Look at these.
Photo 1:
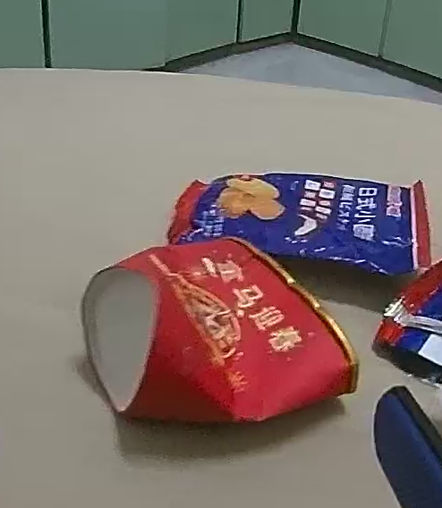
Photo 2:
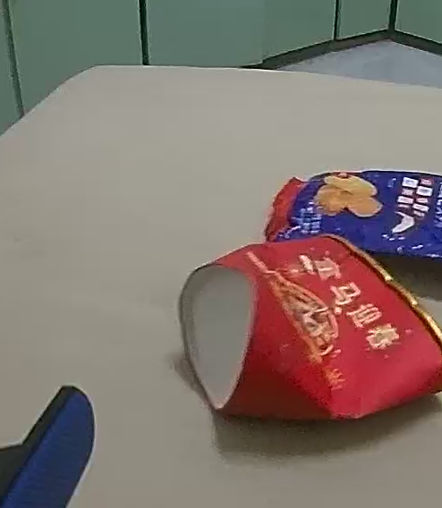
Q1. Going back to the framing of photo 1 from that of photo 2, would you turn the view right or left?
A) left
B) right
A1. B) right

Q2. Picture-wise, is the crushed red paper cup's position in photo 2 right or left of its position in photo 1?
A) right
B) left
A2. A) right

